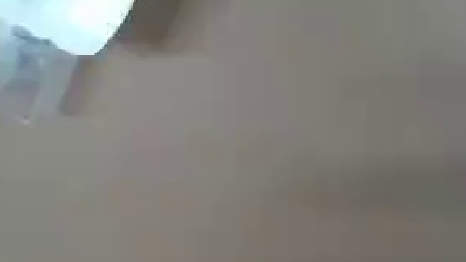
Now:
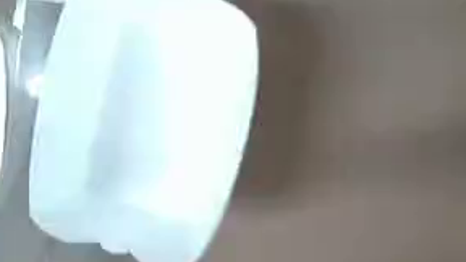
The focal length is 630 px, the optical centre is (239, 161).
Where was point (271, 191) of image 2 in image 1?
[152, 39]
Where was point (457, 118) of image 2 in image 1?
[296, 3]
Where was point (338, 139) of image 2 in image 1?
[210, 5]
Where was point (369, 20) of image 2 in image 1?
out of view
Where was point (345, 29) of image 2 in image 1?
out of view
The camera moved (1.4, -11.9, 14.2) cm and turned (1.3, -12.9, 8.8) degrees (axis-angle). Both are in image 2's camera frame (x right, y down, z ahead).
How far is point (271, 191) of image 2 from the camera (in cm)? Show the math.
In image 1: (152, 39)
Lens distortion: small
Corrected for the turn = (152, 39) rotated by (-1.3, 12.9, -8.8) degrees = (278, 58)
Disparity in y = 58 - 191 = -133 px
Pixels from centre = 58 - 161 = -103 px
Depth = (focal length × move down - pixels from centre × move ahead) / disparity = (630 × (-11.9) - (-103) × 14.2) / (-133) = (-7497 - (-1462.6)) / (-133) = -6034.4 / (-133) = 45.4 cm
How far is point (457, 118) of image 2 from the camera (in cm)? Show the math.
In image 1: (296, 3)
Lens distortion: small
Corrected for the turn = (296, 3) rotated by (-1.3, 12.9, -8.8) degrees = (418, -7)
Disparity in y = -7 - 118 = -125 px
Pixels from centre = -7 - 161 = -168 px
Depth = (focal length × move down - pixels from centre × move ahead) / disparity = (630 × (-11.9) - (-168) × 14.2) / (-125) = (-7497 - (-2385.6)) / (-125) = -5111.4 / (-125) = 40.9 cm
